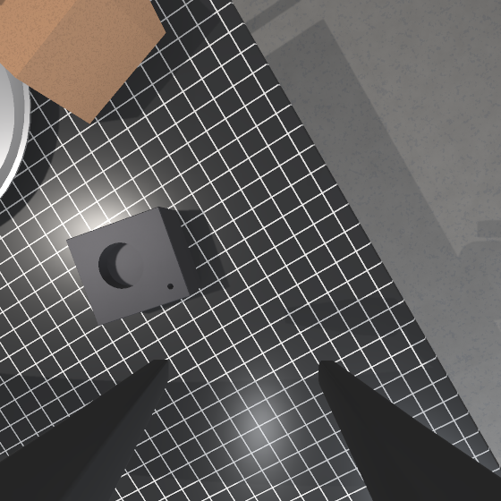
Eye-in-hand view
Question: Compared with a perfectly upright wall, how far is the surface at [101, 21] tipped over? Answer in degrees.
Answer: 0 degrees.

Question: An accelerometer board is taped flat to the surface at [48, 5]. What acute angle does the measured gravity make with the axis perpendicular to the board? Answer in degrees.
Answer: 0 degrees.

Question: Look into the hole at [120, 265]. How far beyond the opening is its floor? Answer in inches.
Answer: 0.4 inches.

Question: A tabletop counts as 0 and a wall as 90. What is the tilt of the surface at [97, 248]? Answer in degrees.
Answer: 1 degree.

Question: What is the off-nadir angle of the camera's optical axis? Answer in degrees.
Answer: 5 degrees.

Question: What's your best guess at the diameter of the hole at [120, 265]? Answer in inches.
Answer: 1.3 inches.

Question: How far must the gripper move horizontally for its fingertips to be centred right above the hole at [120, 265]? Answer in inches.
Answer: 3.9 inches.

